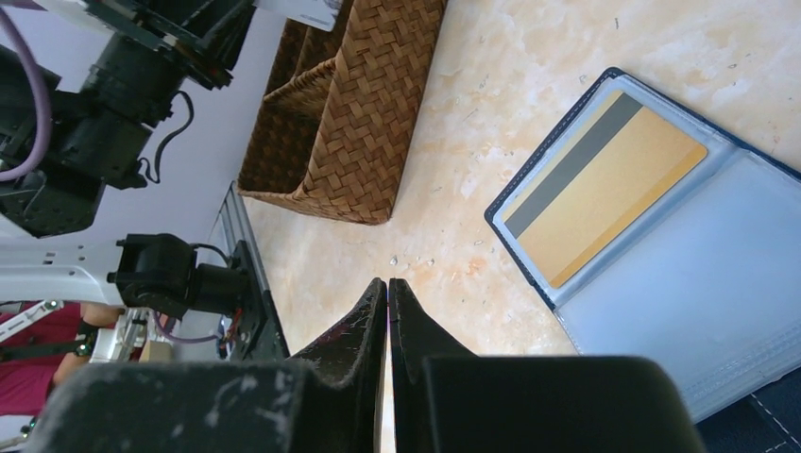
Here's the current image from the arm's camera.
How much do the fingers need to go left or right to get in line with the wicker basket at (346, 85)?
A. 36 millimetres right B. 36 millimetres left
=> B.
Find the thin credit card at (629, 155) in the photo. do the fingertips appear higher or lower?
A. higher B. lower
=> B.
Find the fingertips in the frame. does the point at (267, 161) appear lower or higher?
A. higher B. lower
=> A.
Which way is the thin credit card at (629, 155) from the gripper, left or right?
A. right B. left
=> A.
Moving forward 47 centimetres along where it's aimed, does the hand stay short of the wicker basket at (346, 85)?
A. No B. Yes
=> A.
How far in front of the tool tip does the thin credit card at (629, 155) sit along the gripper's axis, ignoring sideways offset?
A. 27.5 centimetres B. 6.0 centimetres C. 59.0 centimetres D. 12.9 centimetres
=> B.
